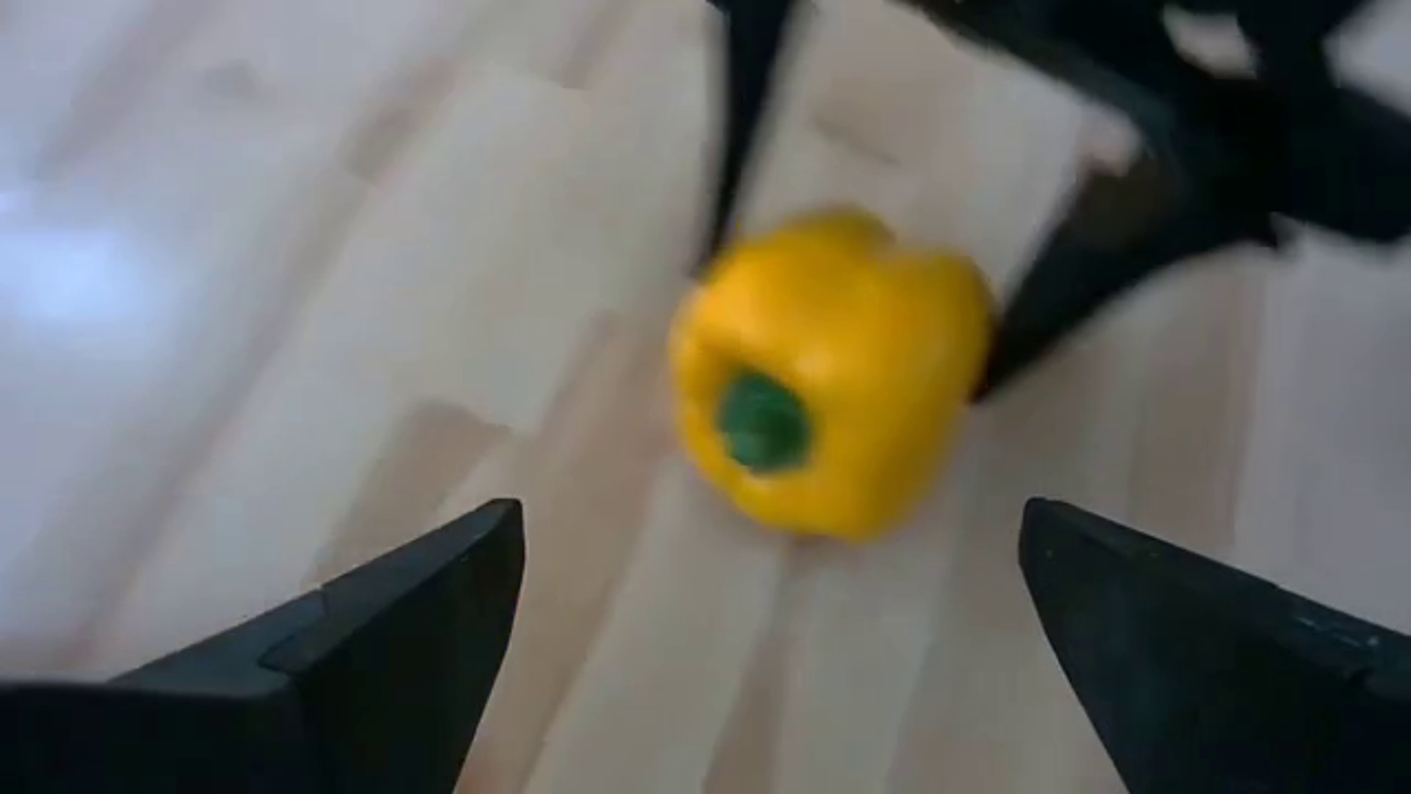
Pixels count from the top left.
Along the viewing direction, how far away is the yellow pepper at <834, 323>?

179 mm

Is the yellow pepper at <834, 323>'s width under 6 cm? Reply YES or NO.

NO

